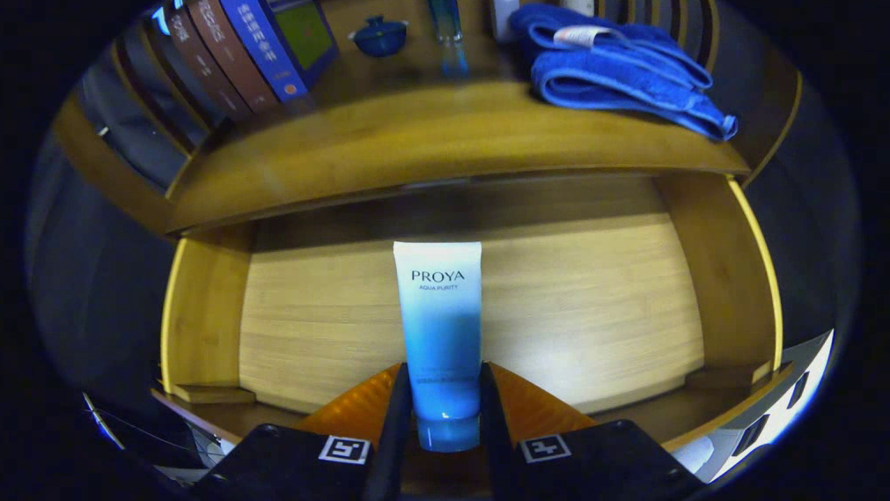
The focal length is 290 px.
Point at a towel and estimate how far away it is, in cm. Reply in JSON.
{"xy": [618, 71], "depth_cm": 13.0}
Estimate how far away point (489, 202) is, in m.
0.293
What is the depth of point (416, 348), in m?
0.122
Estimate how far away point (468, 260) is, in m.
0.124
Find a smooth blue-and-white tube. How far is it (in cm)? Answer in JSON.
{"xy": [437, 265], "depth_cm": 12.3}
